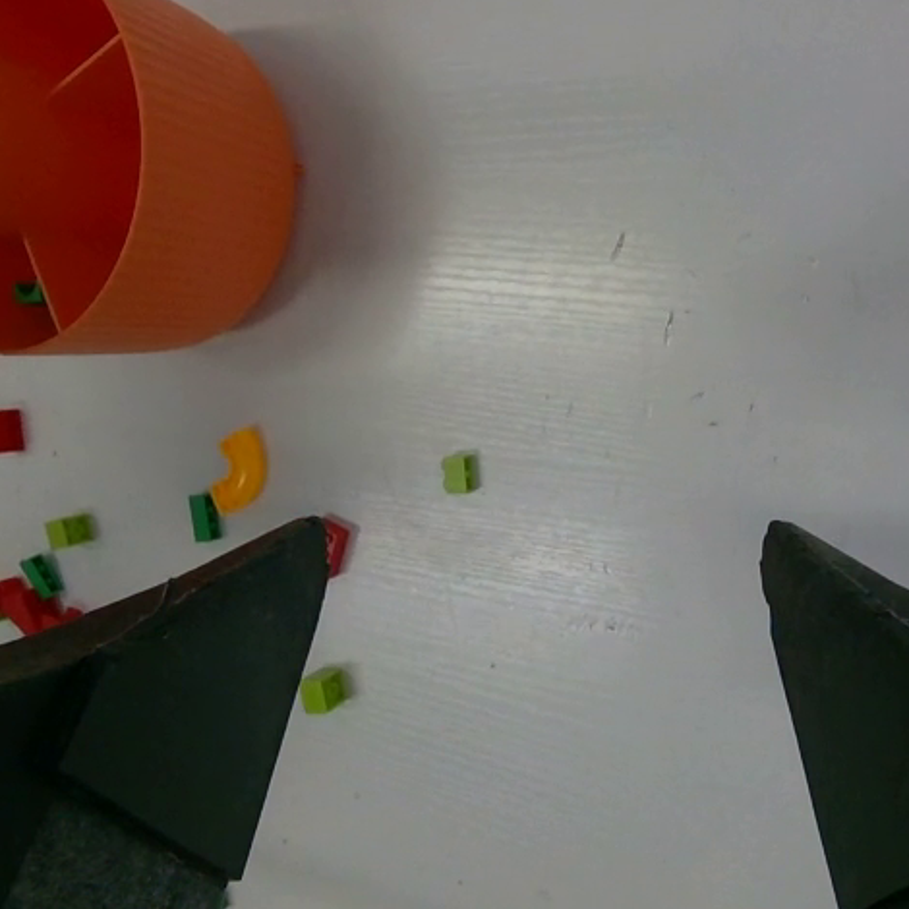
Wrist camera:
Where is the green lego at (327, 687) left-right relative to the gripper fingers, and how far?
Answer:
Left 0.106 m
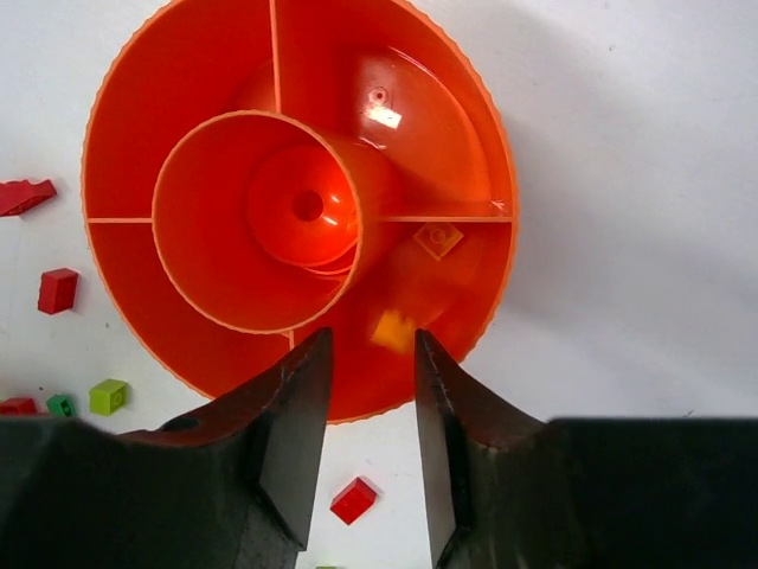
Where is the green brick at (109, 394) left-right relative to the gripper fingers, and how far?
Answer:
Left 0.161 m
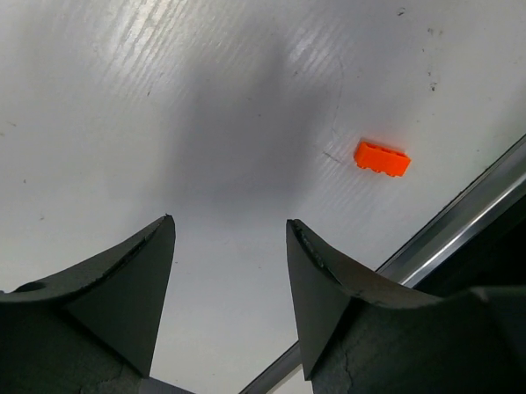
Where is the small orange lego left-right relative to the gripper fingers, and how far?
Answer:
Right 0.068 m
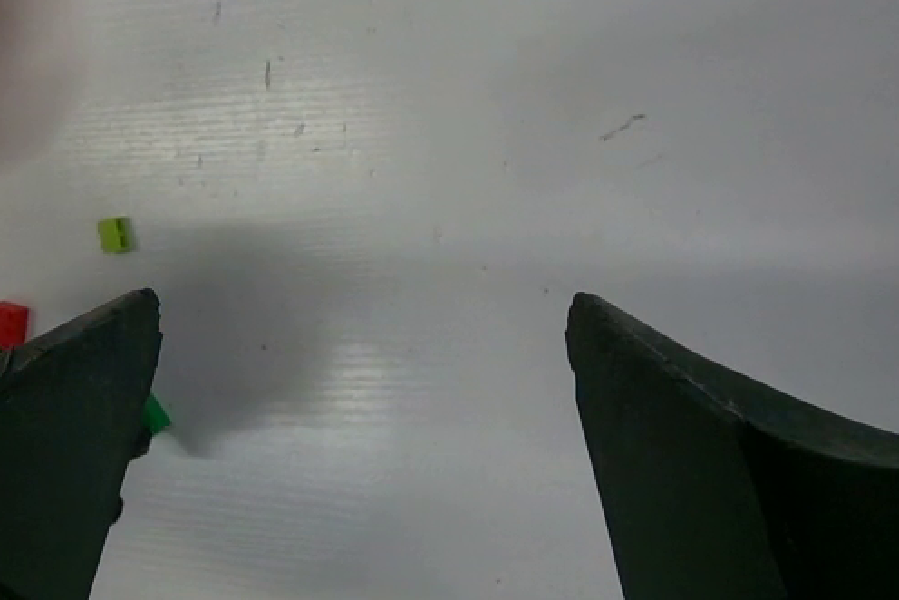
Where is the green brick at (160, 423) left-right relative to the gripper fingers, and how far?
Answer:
Left 0.102 m
